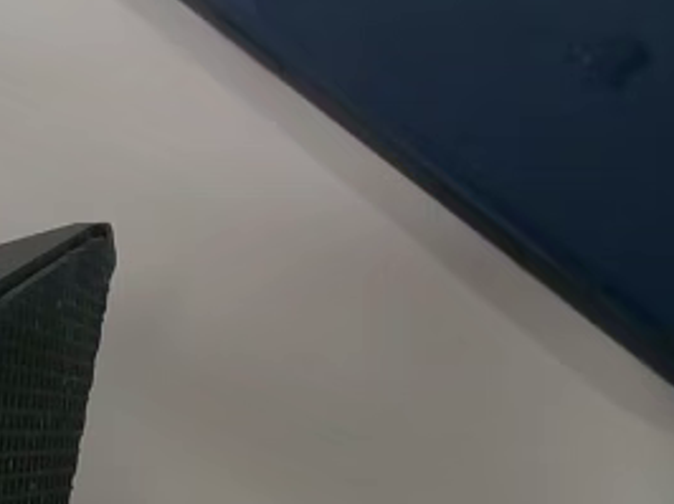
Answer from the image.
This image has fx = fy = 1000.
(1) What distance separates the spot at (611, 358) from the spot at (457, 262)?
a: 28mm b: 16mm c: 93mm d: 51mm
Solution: a
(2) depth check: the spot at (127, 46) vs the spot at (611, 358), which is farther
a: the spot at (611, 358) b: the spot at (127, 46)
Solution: b
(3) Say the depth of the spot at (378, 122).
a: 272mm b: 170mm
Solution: b
